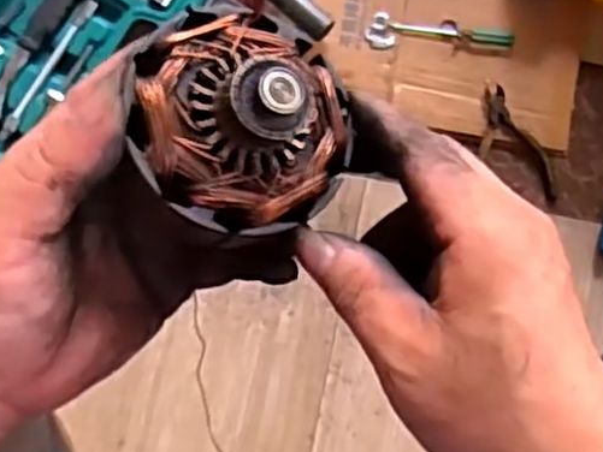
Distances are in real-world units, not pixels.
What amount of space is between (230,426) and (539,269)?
0.553 metres

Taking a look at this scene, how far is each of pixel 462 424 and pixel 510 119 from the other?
0.530 meters

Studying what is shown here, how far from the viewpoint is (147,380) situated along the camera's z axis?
756 mm

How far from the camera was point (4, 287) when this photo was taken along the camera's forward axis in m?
0.265

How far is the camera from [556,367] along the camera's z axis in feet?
0.810

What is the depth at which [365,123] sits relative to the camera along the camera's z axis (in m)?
0.287

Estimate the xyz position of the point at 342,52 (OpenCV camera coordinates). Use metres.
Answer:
(0.037, -0.155, 0.735)

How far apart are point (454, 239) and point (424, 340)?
32 millimetres

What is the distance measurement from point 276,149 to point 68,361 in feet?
0.339

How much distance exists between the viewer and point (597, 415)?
0.823 ft

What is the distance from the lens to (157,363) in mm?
756

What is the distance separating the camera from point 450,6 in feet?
2.423

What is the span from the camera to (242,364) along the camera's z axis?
76.4 centimetres

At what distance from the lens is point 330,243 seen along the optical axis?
283mm

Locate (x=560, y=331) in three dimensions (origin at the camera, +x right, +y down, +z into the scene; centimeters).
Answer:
(7.9, 3.3, 25.0)

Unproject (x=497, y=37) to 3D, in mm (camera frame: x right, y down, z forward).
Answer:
(179, -172, 734)

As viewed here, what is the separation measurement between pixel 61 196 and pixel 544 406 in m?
0.157

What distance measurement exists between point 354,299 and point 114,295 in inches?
3.73
